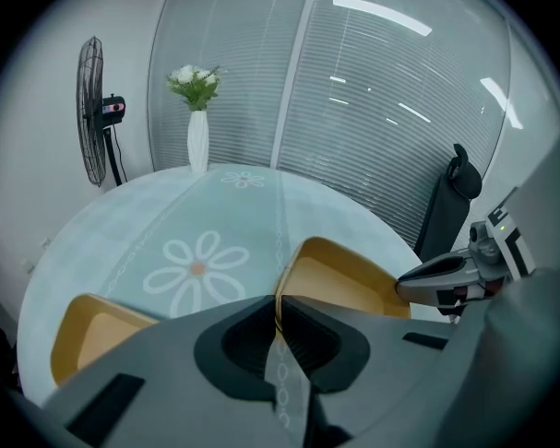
Query: Camera distance of the spot at (315, 160)?
Result: Approx. 0.612 m.
Query: What is the true 3D distance from the spot at (277, 350) to the spot at (190, 120)?
Result: Approx. 0.592 m.
Query: what is distance of the spot at (277, 350) to the camera
Result: Approx. 0.123 m.
